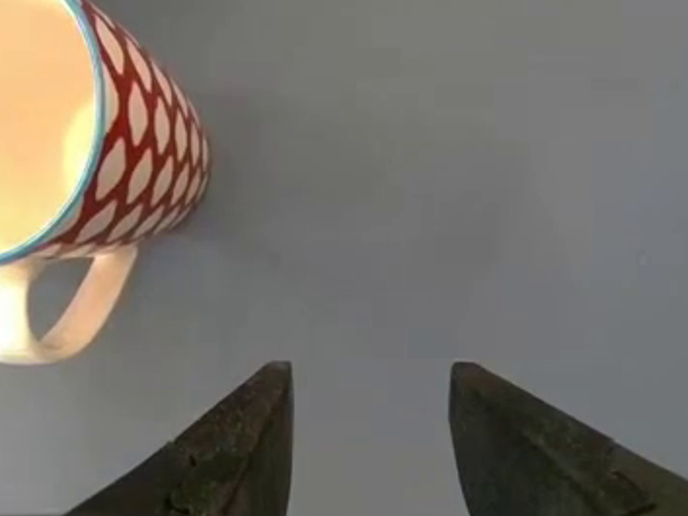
L/R offset to the white handle at (8, 341) from the tips? -> For the fingers to line up with the white handle at (8, 341), the hand should shift 9.5 centimeters to the left.
Does the TCP fall short of the white handle at (8, 341) after 3.2 centimeters along its heading? Answer yes or no. -> Yes
